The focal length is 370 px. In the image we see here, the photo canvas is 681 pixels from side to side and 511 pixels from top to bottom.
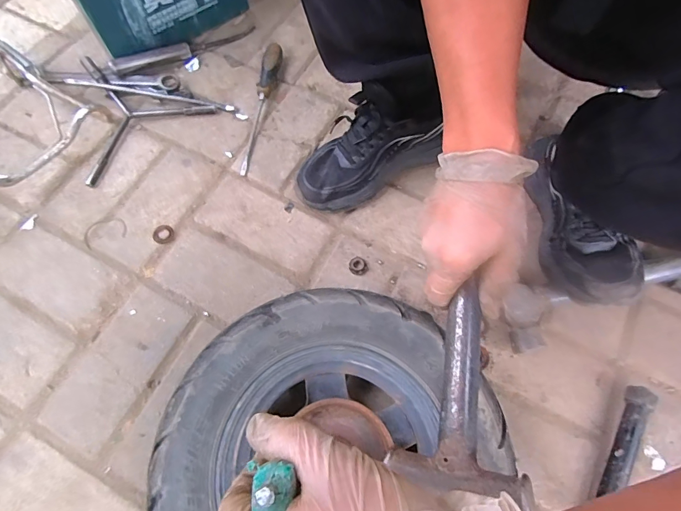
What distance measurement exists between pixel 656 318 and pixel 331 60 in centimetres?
53.3

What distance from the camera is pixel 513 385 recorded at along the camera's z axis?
1.503 feet

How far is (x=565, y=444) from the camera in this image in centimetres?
43.4

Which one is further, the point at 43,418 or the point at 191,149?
the point at 191,149

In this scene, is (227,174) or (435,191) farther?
(227,174)

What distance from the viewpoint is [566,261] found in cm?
44.4

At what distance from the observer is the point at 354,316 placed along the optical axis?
0.400 m

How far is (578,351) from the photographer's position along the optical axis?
0.476 metres

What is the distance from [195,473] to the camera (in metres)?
0.340

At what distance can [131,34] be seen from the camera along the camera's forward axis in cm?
60.2

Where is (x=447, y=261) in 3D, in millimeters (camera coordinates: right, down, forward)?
(80, 4, 280)

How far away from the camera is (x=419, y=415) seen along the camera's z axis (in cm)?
39.2

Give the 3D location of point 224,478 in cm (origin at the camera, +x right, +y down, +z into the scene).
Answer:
(-10.8, 20.8, 35.0)

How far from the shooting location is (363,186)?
1.709 feet

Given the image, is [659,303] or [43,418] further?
[659,303]

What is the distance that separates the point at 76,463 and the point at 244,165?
1.400ft

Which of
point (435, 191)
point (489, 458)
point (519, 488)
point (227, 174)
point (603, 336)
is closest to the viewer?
point (519, 488)

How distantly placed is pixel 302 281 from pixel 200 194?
0.201m

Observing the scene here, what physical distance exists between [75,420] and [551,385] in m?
0.570

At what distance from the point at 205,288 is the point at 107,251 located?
15.0cm

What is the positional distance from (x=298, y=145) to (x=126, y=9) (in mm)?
321

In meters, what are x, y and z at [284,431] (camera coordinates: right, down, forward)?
(-0.027, 0.086, 0.183)

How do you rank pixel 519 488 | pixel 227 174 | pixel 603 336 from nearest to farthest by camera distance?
pixel 519 488, pixel 603 336, pixel 227 174
